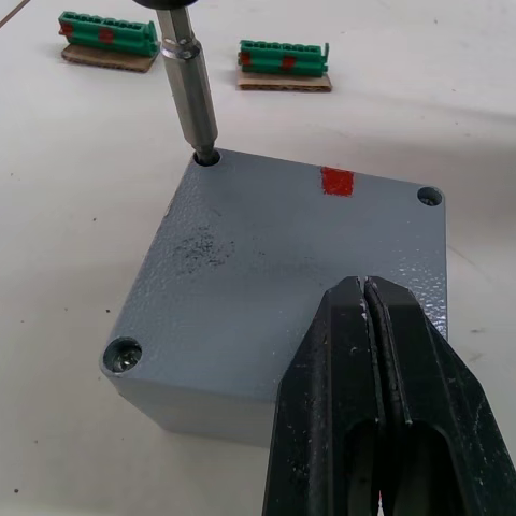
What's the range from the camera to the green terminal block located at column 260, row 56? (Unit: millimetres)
approx. 220 mm

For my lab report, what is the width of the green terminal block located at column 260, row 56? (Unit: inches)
approx. 0.6 in

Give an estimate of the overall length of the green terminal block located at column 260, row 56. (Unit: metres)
approx. 0.047 m

